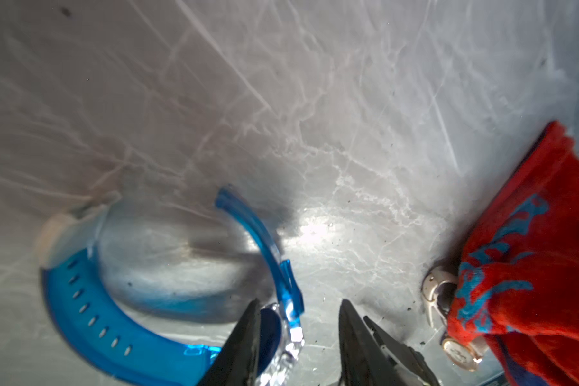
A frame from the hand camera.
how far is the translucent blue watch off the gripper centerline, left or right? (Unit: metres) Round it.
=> 0.08 m to the left
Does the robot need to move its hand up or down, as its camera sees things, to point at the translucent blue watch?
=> Down
